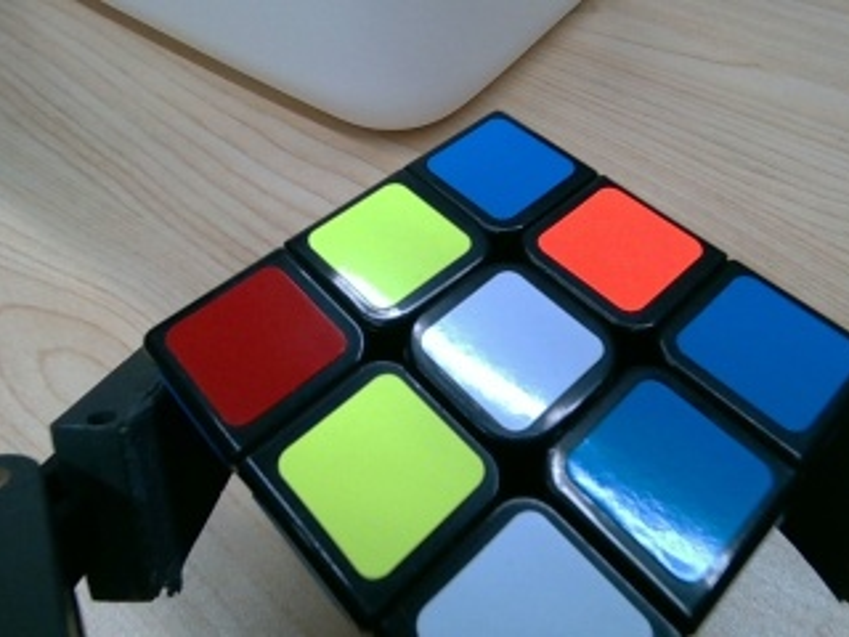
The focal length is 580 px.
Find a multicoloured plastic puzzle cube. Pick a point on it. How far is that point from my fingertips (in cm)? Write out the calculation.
Where the fingertips would meet: at (474, 351), depth ≈ 11.2 cm
Multicoloured plastic puzzle cube: at (510, 386), depth ≈ 6.6 cm
Ahead = object depth - fingertip depth = 6.6 - 11.2 = -4.6 cm
Right of the fingertips ≈ 0.0 cm
Down from the fingertips ≈ 0.1 cm
Straight-line distance = sqrt(ahead^2 + right^2 + down^2) = sqrt((-4.6)^2 + 0.0^2 + 0.1^2) = 4.6 cm
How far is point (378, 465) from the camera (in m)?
0.061
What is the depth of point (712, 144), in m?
0.188
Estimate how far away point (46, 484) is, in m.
0.062
